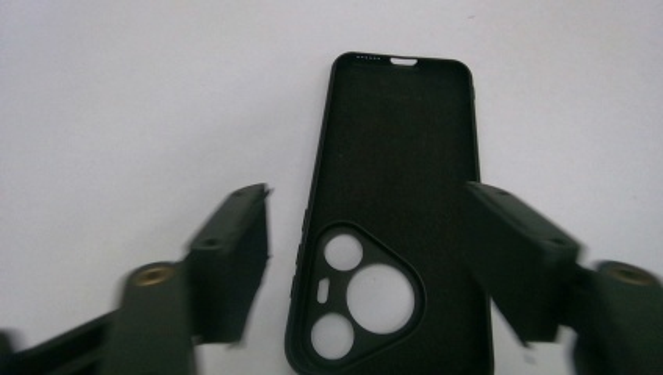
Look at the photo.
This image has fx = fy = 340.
### Depth of the case at pixel [396, 194] from the viewer in centimetres? Leave out the unit.
16.5

### Tell me how far into the scene the spot at [74, 72] sits, measured from the camera. Report lengths in centimetres. Leave out the unit.
20.5

### Which one is less deep in the scene, the spot at [338, 33] or the spot at [480, 125]?
spot at [480, 125]

### Guess how far the spot at [416, 216] is from the lens. Report lengths in centimetres. Leave out the unit.
16.0

### Guess how far the spot at [243, 158] is from the lens. Report lengths in centimetres. Leave out the unit.
17.6

### is the camera less than 20 cm away from the spot at [390, 307]
(yes/no)
Yes

### Is the spot at [515, 83] less than 41 cm from the camera? (yes/no)
Yes

### Estimate, in the real 3D scene, the distance from the case at pixel [396, 194] to the spot at [243, 158]. Report lengths in centimetres. Leave out the unit.
8.0

